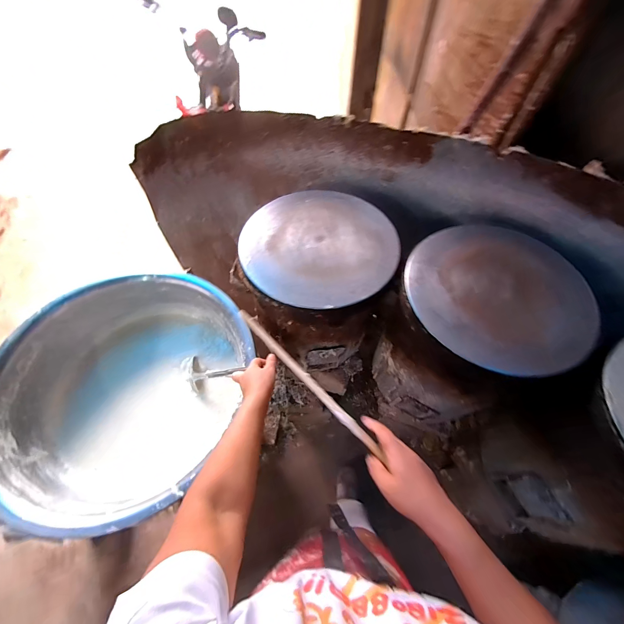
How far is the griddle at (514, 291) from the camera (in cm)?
61.5
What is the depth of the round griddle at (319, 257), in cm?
70.2
